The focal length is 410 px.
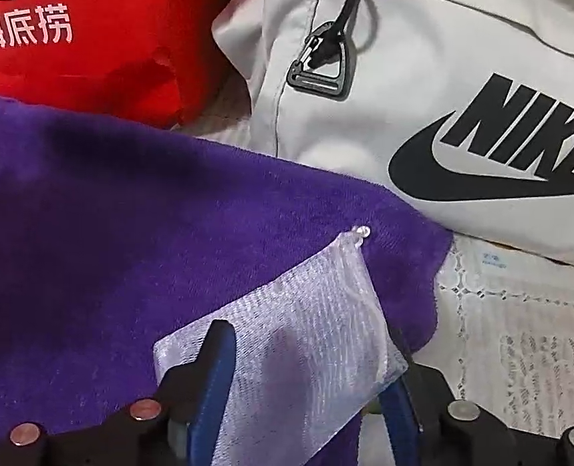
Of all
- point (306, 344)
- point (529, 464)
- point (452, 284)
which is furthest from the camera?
point (452, 284)

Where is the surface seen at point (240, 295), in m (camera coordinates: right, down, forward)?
(-0.022, 0.029, 0.191)

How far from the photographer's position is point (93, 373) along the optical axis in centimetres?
16.5

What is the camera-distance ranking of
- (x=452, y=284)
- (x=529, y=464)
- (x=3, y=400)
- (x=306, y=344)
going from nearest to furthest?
(x=529, y=464), (x=306, y=344), (x=3, y=400), (x=452, y=284)

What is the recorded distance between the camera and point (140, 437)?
0.070m

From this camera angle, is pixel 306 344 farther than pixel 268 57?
No

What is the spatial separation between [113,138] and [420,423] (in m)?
0.221

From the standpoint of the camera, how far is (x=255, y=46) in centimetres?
22.6

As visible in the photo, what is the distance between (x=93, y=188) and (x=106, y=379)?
0.390ft

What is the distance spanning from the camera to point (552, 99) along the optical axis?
0.537 feet

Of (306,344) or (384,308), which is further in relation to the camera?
(384,308)

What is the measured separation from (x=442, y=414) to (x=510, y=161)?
0.152 metres

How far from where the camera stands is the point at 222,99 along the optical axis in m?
0.289

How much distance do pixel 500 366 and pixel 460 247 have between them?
75 millimetres

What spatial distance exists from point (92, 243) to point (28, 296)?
47 mm

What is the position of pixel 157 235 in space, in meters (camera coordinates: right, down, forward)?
(-0.070, 0.001, 0.214)

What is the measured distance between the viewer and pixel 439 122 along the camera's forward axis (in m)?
0.182

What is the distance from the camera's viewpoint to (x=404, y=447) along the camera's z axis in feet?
0.251

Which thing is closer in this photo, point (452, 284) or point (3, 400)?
point (3, 400)

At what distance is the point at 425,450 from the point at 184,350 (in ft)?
0.370

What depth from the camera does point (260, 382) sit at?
12.6cm

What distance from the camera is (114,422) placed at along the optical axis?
0.073 m

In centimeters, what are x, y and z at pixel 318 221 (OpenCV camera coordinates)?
(1.6, -0.6, 20.6)
